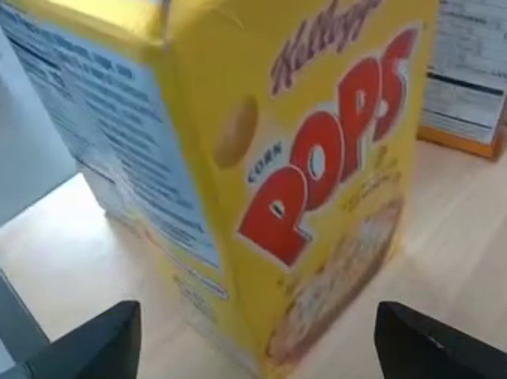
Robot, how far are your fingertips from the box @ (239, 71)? 57 millimeters
